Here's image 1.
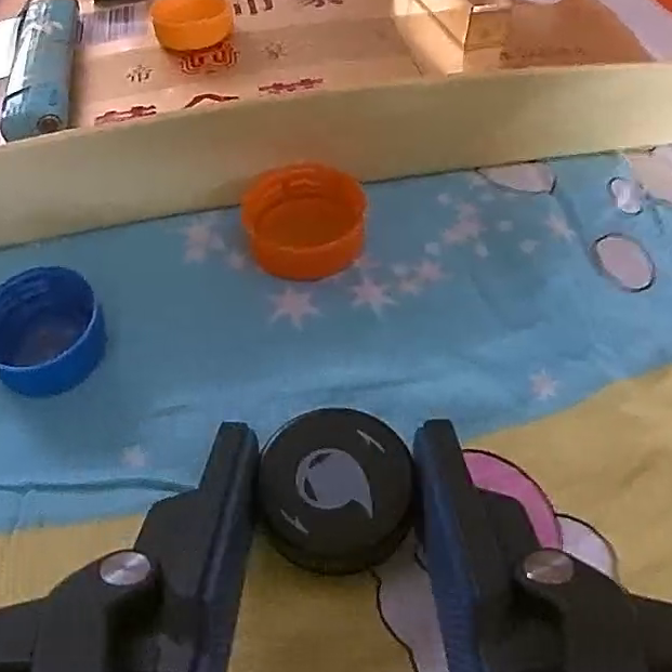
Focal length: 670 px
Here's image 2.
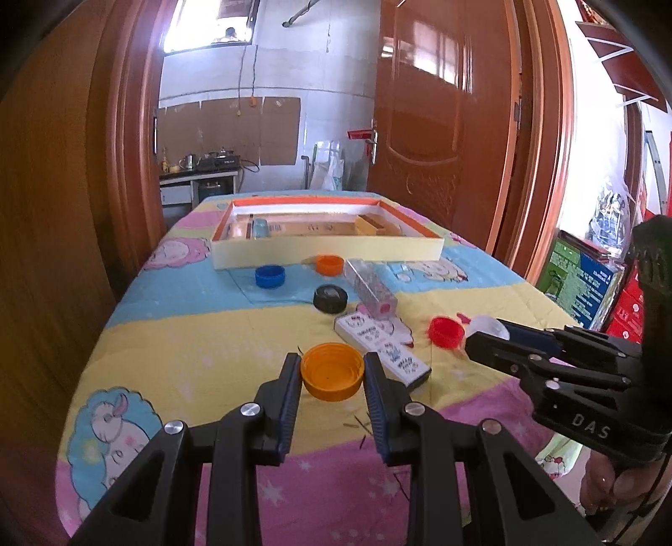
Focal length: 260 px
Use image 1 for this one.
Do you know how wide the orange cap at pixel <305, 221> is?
3.1 cm
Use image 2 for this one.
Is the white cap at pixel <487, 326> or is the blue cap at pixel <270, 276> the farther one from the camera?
The blue cap
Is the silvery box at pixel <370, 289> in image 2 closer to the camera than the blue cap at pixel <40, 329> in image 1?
No
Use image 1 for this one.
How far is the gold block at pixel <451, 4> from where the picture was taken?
23.2 cm
